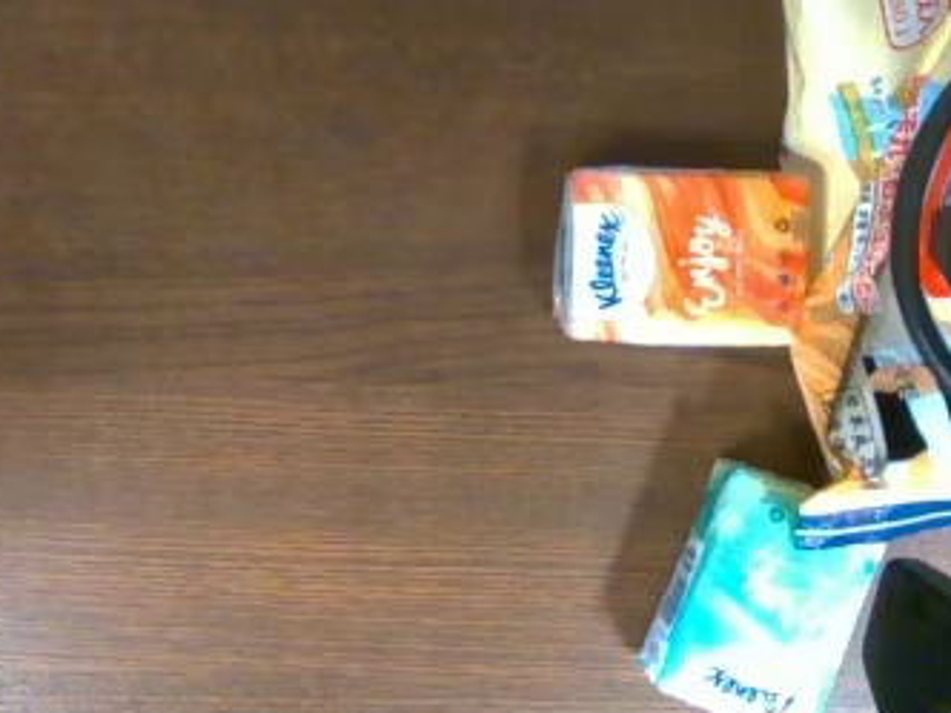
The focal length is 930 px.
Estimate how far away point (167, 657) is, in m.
0.32
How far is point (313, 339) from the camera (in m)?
0.32
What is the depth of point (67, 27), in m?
0.32
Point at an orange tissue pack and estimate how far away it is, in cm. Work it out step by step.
Pixel: (686, 241)
Edge pixels: (556, 253), (805, 262)
Size in pixels = √((805 - 556)² + (262 - 253)²) = 249 px
True size ≈ 7.7 cm
Distance from the camera = focal length × true size / size in pixels = 930 × 7.7 / 249 = 28.8 cm
